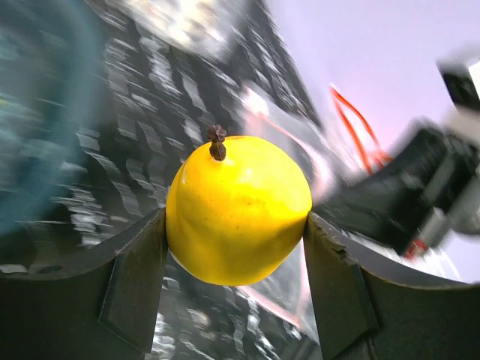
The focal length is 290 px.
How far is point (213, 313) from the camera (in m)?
0.37
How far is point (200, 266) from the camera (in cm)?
13.0
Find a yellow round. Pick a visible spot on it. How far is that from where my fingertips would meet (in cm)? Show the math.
Where the fingertips would meet: at (237, 220), depth ≈ 14.9 cm
Yellow round: at (237, 210), depth ≈ 11.8 cm
Ahead = object depth - fingertip depth = 11.8 - 14.9 = -3.1 cm
Right of the fingertips ≈ 0.0 cm
Down from the fingertips ≈ -0.8 cm
Total distance = sqrt(ahead^2 + right^2 + down^2) = sqrt((-3.1)^2 + 0.0^2 + (-0.8)^2) = 3.2 cm
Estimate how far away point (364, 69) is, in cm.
66.1
